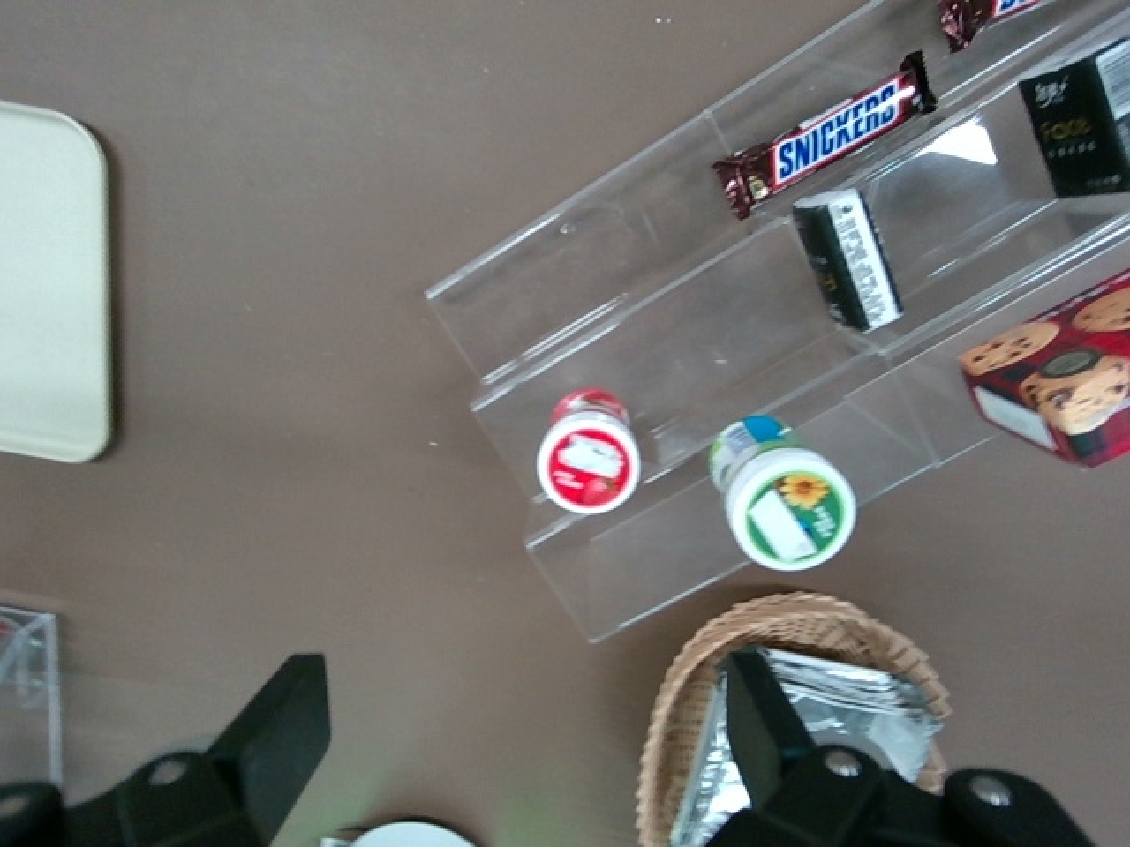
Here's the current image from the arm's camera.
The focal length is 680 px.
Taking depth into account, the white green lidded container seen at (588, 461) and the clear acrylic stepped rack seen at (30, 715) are 61.8 cm apart.
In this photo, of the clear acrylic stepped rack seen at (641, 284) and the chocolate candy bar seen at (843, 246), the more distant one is the clear acrylic stepped rack.
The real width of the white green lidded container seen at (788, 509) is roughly 5.1 cm.
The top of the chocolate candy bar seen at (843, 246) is 14.4 cm above the work surface.
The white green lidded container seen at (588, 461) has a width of 5.3 cm.
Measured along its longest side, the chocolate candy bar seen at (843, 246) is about 7.8 cm.
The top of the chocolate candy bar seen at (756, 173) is 5.0 cm above the work surface.
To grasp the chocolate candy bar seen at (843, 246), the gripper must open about 3.5 cm.
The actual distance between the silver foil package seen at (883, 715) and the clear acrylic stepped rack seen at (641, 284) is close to 37.4 cm.
